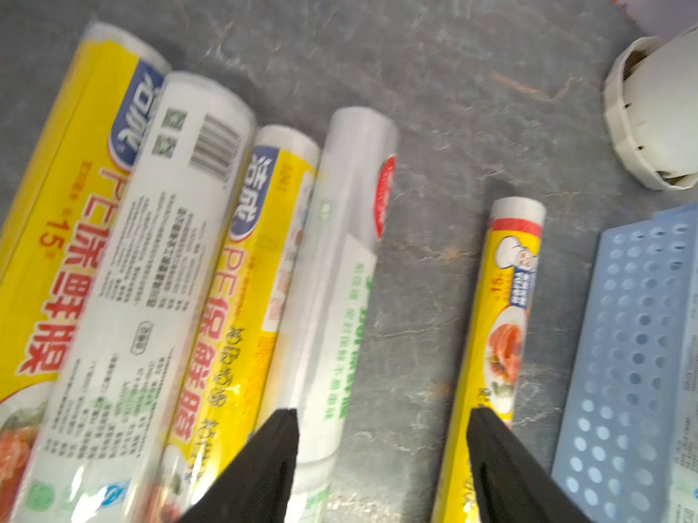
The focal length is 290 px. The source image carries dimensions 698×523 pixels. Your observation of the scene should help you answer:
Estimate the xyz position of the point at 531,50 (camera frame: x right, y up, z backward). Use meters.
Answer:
(0.187, 0.202, -0.280)

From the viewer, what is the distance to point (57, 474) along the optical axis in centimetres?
13.1

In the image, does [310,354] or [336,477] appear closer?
[310,354]

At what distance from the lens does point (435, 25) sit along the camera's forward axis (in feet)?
0.832

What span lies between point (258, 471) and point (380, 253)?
0.166 meters

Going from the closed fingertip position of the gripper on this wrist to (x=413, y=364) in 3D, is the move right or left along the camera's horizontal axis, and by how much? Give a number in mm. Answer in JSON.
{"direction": "right", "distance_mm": 41}

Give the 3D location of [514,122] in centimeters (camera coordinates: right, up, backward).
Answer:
(16.0, 12.6, -26.7)

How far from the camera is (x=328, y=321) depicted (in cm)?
16.5

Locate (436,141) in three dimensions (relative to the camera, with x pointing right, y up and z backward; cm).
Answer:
(7.6, 9.6, -24.4)

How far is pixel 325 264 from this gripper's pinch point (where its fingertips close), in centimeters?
9.0

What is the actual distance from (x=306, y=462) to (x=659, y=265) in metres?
0.298

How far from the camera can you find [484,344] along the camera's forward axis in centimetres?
20.1

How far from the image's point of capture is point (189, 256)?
5.97 inches

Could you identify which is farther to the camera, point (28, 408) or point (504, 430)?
point (28, 408)

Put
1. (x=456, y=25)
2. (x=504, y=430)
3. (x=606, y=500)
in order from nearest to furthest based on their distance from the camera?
(x=504, y=430), (x=606, y=500), (x=456, y=25)

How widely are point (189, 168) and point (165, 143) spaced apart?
0.050ft

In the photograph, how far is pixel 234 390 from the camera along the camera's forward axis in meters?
0.156

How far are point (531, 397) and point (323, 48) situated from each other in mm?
321

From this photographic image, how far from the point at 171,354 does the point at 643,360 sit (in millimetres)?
317

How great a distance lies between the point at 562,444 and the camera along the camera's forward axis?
0.238m

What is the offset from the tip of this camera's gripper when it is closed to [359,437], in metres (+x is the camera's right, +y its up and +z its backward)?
(-0.001, -0.067, -0.113)

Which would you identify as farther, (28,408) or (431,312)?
(431,312)

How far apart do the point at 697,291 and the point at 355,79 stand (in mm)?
365

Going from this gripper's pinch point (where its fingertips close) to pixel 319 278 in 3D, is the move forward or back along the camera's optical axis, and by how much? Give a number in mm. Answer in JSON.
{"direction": "forward", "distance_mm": 72}

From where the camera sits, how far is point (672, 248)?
211 millimetres

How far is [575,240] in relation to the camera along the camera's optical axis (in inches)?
10.72

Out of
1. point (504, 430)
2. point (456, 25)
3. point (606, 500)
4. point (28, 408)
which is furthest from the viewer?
point (456, 25)
